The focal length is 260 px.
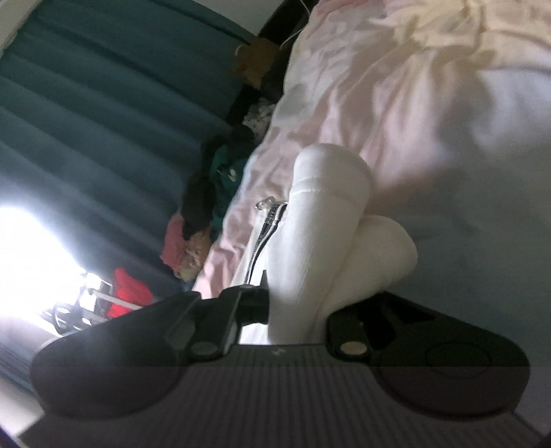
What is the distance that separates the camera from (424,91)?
19.7cm

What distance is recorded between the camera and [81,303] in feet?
2.783

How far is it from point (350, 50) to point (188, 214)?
1.091m

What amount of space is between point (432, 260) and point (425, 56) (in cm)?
22.4

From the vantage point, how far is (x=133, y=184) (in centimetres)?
132.6

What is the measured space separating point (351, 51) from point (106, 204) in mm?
1469

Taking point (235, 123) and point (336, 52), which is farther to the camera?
point (235, 123)

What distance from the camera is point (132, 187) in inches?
52.18

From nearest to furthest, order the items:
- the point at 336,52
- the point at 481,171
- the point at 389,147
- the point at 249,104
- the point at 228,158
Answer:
the point at 481,171 < the point at 389,147 < the point at 336,52 < the point at 228,158 < the point at 249,104

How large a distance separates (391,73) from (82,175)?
159.7 cm

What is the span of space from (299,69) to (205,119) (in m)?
1.177

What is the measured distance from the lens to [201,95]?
4.777 ft

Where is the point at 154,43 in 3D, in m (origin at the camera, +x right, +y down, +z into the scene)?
(-0.845, -1.175, 1.270)

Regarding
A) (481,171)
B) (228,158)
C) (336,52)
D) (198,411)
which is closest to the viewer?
(198,411)

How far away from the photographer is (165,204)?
1416mm

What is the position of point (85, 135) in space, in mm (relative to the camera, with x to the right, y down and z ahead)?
(-1169, -504, 1159)

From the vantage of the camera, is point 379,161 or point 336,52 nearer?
point 379,161

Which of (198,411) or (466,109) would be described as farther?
(466,109)

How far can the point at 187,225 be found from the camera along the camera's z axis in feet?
4.125

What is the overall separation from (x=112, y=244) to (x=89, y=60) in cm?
123.4

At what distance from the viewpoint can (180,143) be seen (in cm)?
142.9

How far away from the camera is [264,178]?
39.9cm

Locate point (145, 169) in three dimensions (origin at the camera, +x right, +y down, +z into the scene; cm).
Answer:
(-79.6, -29.4, 135.2)
